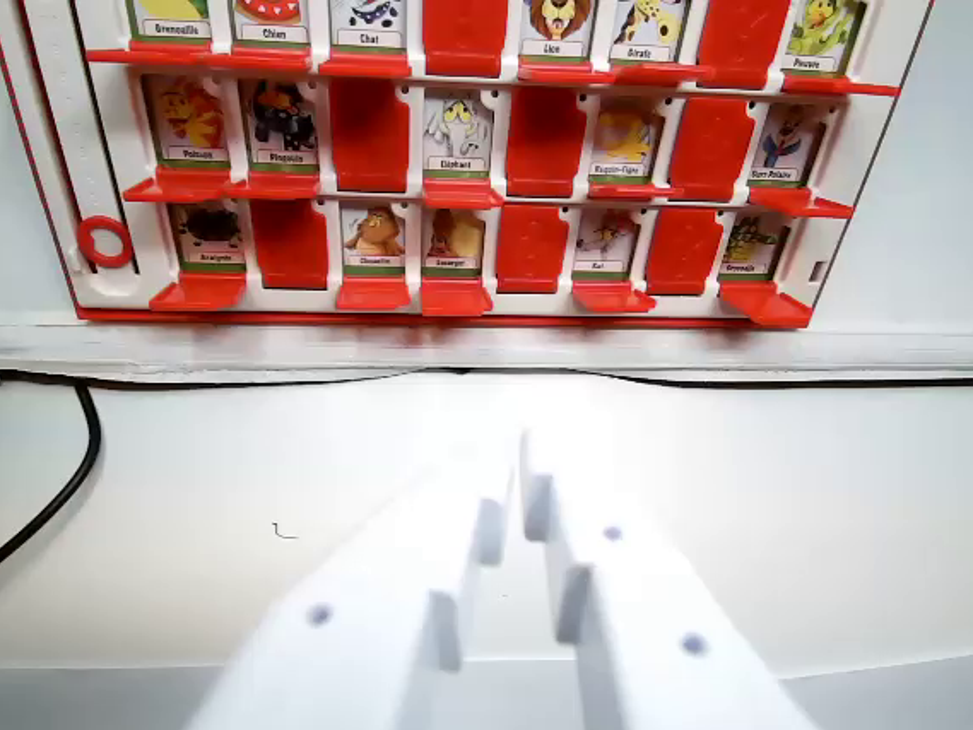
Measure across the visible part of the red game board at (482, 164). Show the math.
Actual size: about 31.8 cm
Edges: (35, 164), (869, 164)
Size in the image = 869 - 35 = 834 px
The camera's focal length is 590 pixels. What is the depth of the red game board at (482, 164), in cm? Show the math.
Depth = focal length * actual size / size in the image = 590 * 31.8 / 834 = 22.5 cm
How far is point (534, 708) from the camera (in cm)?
22.3
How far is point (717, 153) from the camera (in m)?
0.231
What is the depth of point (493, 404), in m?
0.274
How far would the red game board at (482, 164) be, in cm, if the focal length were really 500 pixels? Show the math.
Depth = focal length * actual size / size in the image = 500 * 31.8 / 834 = 19.1 cm
